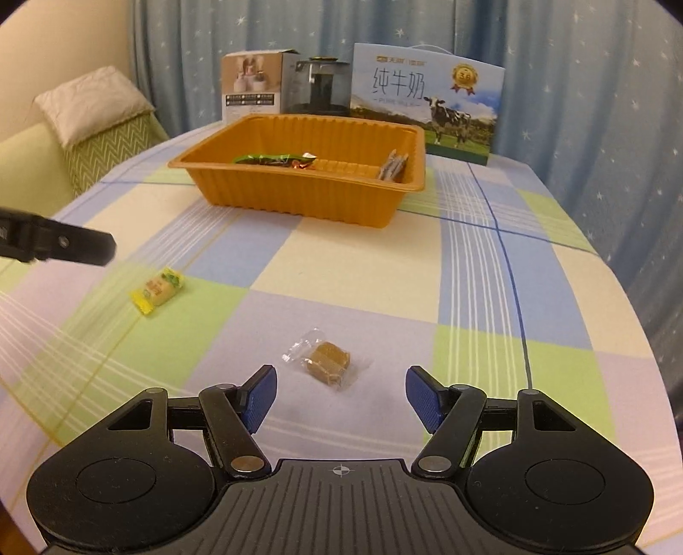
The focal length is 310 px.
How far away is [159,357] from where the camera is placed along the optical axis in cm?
19.2

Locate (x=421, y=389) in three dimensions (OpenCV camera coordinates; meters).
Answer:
(0.030, 0.035, 0.113)

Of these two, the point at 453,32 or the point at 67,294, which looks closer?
the point at 67,294

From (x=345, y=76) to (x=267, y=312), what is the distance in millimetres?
510

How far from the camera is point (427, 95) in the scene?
0.478 metres

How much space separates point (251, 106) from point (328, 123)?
10.02 inches

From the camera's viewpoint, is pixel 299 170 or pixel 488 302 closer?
pixel 488 302

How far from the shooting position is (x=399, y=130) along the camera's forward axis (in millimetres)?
400

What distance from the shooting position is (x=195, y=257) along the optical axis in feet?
0.903

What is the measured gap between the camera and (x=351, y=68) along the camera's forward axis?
1.622 ft

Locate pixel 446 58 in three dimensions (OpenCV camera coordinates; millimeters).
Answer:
(185, -413, 424)

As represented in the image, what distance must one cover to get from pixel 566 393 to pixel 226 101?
72.4 centimetres

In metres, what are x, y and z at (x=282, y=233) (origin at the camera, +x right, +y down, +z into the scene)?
(-0.057, -0.061, 0.310)

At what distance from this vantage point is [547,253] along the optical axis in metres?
0.314

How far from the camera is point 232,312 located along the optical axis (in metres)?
0.228

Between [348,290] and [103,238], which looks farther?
[348,290]

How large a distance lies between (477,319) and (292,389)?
0.493 feet

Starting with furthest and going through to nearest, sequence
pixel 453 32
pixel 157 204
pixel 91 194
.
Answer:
1. pixel 453 32
2. pixel 91 194
3. pixel 157 204

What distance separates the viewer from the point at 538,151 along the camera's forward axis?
610 millimetres

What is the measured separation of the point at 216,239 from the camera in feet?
0.979

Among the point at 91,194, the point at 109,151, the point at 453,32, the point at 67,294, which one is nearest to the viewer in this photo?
the point at 67,294

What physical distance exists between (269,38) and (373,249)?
95.0 cm

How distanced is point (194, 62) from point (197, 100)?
17.6 centimetres
